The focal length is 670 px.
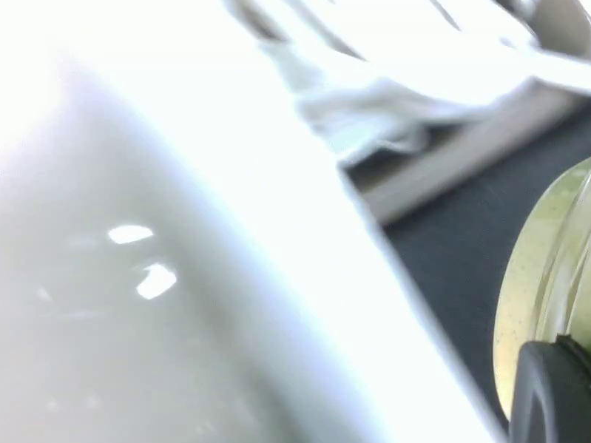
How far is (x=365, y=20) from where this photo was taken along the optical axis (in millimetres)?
320

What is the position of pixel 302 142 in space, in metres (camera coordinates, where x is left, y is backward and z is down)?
(-0.003, -0.242, -0.029)

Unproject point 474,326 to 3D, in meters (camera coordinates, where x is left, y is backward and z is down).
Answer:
(-0.106, -0.390, 0.062)

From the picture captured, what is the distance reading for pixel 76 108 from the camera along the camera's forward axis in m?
0.368

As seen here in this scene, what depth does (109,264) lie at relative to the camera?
346 millimetres

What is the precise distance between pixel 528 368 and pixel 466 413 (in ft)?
0.440

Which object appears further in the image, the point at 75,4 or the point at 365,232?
the point at 75,4

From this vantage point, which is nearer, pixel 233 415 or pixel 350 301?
pixel 350 301

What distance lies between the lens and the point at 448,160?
1.109ft

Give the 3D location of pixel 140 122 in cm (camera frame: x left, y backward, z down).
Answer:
(7.7, -33.9, -4.9)

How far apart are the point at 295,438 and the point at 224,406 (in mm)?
40

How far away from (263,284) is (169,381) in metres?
0.077

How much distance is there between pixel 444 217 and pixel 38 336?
9.24 inches

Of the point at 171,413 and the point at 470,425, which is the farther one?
the point at 171,413

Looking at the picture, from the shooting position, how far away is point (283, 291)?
29.2 cm

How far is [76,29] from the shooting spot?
13.61 inches

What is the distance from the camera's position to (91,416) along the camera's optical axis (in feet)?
1.063

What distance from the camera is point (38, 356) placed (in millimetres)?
325

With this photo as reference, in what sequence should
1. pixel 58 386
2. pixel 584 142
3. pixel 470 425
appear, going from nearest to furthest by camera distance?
pixel 470 425 → pixel 58 386 → pixel 584 142

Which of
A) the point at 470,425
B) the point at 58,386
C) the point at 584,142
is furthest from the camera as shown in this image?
the point at 584,142

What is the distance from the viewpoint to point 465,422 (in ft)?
0.778

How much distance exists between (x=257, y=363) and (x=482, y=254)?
6.24 inches

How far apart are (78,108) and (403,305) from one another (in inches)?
8.72
